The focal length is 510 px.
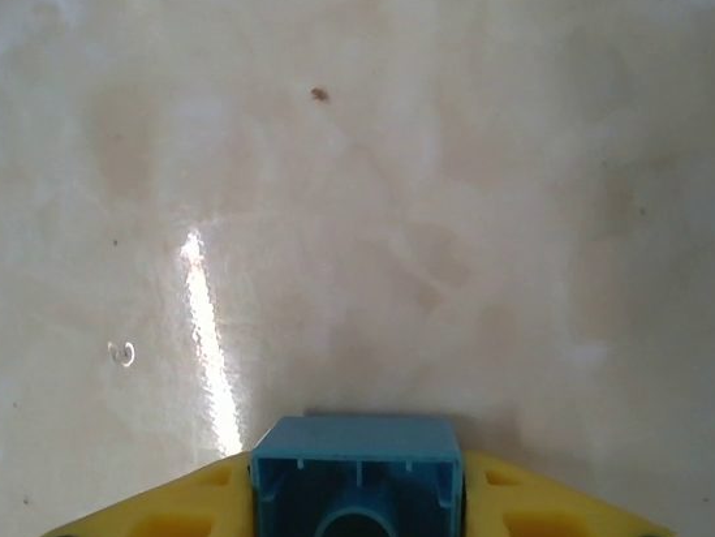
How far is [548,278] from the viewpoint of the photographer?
94 millimetres

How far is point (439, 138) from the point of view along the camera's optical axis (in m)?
0.097

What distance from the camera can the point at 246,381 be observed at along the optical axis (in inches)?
3.95

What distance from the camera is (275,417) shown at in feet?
0.326

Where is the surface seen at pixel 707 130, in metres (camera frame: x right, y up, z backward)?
(0.062, 0.024, -0.091)

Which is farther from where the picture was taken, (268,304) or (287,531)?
(268,304)

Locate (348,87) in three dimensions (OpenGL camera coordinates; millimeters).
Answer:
(-2, 34, -99)

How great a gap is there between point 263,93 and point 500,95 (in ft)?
0.148

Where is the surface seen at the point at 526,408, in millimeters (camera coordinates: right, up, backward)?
(31, -26, -94)

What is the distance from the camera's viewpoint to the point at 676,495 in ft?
0.297

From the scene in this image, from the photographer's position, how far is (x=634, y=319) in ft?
0.302

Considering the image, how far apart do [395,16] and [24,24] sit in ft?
0.253

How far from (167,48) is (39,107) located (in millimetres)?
30

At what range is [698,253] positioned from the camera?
9.1 centimetres

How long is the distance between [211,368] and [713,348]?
0.094 metres

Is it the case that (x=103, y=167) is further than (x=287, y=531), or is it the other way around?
(x=103, y=167)

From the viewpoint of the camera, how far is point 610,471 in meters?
0.092

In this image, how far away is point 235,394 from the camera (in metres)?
0.101

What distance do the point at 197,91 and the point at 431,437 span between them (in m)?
0.079

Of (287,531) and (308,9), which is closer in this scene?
(287,531)

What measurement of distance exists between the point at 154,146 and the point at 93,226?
0.068 ft
